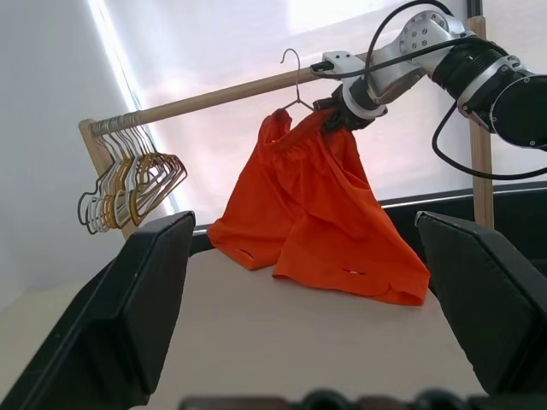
Operator: Give me the depth of pixel (x=371, y=314). Tell me briefly.
Robot: Pixel (x=371, y=314) lies at roughly 0.418 metres from the camera.
Operator: How far back from the lens is the orange shorts located at (x=319, y=200)? Answer in a sentence.
Robot: Seen from the camera, the orange shorts located at (x=319, y=200) lie at a depth of 0.578 metres.
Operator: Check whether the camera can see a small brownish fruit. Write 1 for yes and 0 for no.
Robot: 0
Operator: how about pixel (x=418, y=292), is it farther than 0.96 metres from the camera
Write 1 for yes and 0 for no.
Robot: 0
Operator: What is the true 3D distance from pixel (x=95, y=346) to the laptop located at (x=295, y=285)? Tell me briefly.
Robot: I can't see the laptop here.
